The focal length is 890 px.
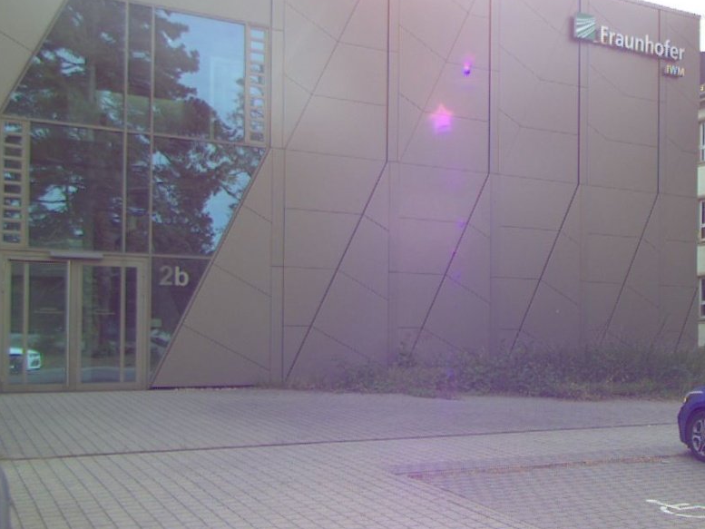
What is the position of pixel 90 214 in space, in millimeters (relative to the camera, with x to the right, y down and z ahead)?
(-11174, -1992, 40394)

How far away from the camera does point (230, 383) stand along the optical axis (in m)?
18.1

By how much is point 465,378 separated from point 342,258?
3.80 m

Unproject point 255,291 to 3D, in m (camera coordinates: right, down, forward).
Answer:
(-1.99, 0.57, 19.19)

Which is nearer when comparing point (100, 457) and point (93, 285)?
point (100, 457)

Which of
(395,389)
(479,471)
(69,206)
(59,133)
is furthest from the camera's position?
(69,206)

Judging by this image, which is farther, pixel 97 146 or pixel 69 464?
pixel 97 146

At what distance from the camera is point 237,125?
19.3 m

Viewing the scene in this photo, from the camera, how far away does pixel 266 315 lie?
19288 millimetres

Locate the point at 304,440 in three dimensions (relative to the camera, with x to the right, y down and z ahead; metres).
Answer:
(-0.56, 2.08, 11.00)

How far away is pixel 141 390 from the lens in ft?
53.9

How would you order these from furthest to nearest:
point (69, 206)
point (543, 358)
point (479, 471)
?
1. point (69, 206)
2. point (543, 358)
3. point (479, 471)

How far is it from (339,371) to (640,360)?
22.0 feet

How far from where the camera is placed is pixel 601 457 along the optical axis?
1005 cm

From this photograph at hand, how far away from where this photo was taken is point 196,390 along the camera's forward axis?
16536mm

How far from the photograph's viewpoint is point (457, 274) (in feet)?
69.6

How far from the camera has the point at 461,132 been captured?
21.5 meters

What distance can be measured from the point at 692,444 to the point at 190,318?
10982mm

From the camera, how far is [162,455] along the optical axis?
977 centimetres

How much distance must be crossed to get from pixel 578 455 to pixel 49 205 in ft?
112

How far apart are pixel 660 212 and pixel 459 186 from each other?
639 centimetres

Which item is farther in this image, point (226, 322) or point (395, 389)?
point (226, 322)

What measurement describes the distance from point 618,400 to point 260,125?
9.26m
